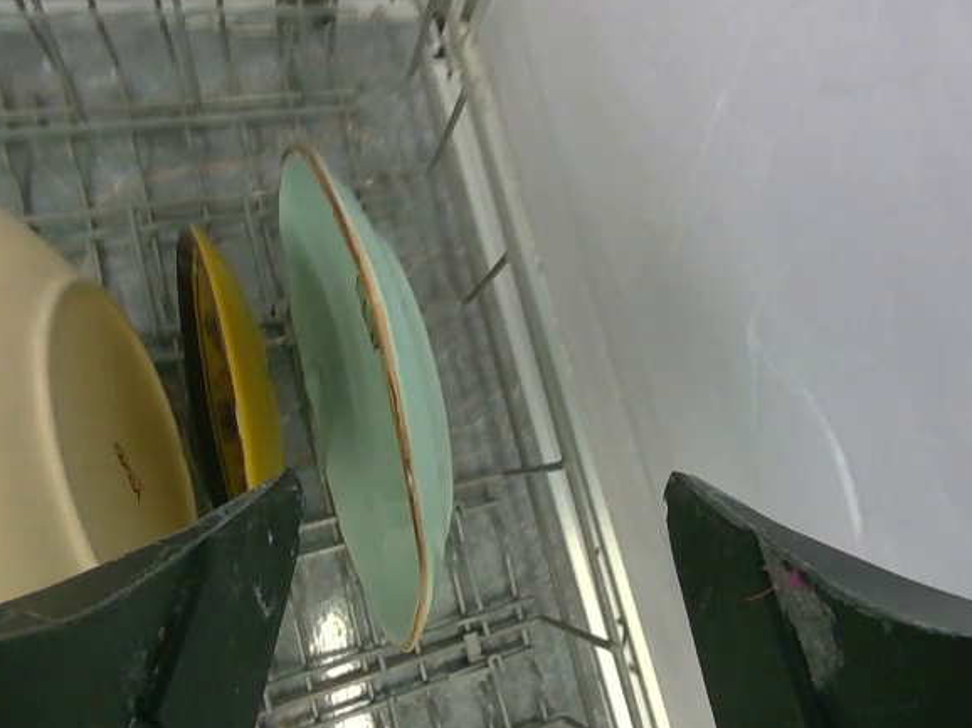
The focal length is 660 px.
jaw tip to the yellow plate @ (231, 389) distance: 11 cm
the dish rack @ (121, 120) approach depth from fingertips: 27 cm
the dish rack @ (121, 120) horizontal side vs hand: left
